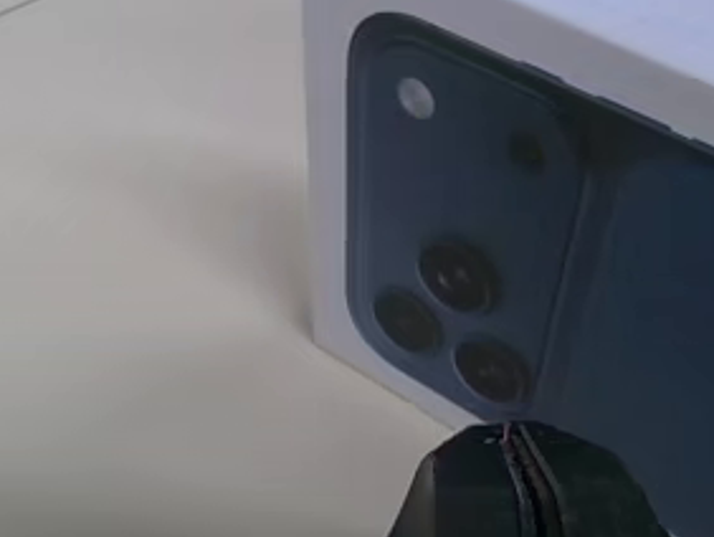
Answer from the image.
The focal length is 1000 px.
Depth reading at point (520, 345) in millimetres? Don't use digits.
one hundred sixty-four millimetres
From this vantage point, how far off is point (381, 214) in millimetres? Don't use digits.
one hundred seventy-four millimetres
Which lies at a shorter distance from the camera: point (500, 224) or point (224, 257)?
point (500, 224)
